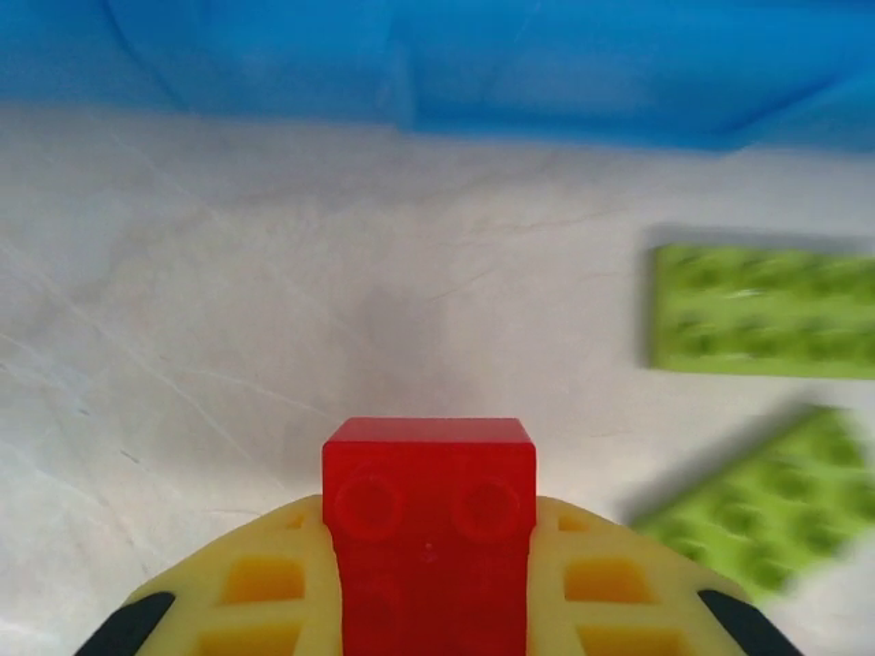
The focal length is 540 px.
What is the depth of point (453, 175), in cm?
13.6
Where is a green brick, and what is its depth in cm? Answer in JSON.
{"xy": [782, 511], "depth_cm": 13.3}
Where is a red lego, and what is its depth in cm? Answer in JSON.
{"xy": [429, 498], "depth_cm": 7.3}
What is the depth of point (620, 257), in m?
0.139
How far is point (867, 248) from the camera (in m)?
0.145
